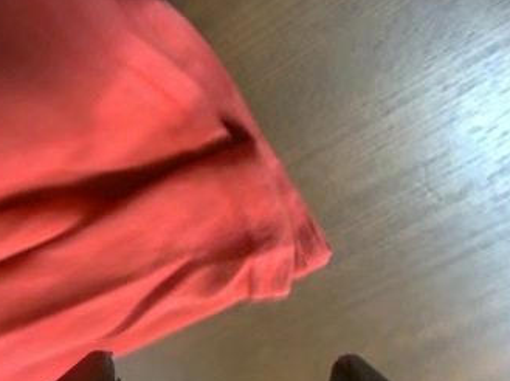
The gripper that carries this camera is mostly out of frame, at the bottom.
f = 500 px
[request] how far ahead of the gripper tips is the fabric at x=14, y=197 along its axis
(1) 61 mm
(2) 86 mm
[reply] 2
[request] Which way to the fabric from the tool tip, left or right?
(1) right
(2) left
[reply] 2
